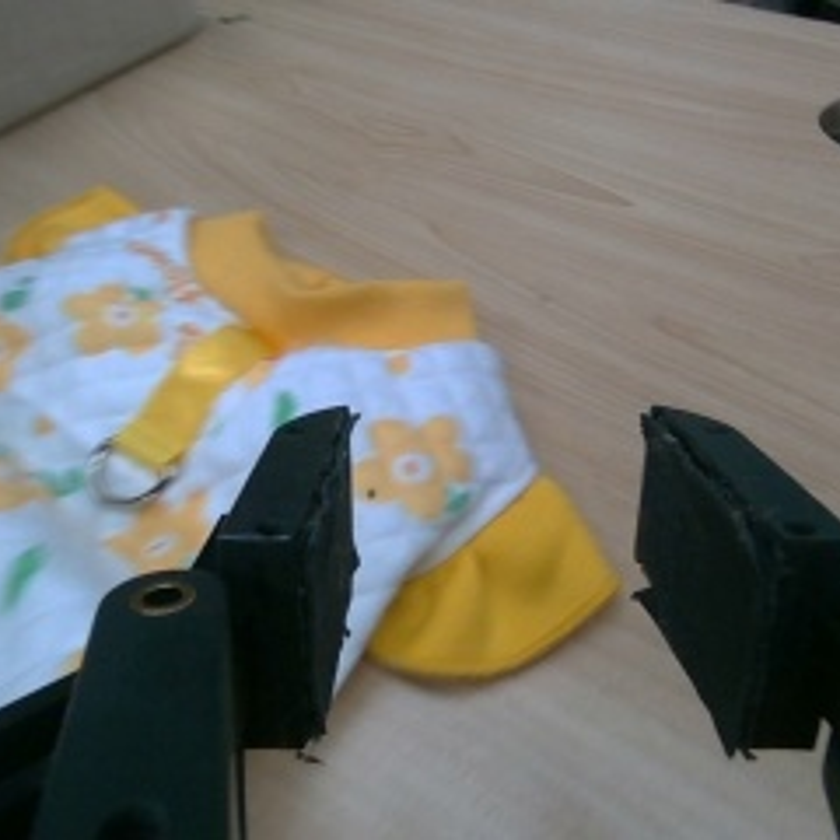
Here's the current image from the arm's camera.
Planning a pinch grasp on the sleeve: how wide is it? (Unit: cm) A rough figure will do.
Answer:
3 cm
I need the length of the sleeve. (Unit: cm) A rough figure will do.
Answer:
5 cm
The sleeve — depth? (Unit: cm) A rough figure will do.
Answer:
18 cm
